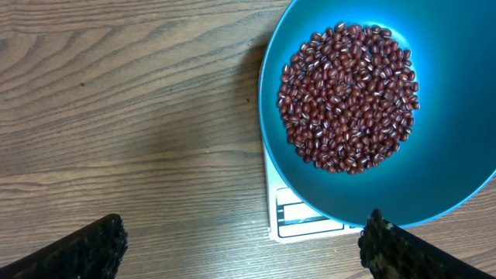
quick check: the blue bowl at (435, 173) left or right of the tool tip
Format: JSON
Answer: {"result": "right"}
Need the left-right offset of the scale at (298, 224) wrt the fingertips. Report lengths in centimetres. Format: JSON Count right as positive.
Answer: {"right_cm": 5.0}
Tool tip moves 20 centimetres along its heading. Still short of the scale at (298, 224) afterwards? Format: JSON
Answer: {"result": false}
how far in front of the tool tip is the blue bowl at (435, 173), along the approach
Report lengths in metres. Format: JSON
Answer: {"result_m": 0.085}
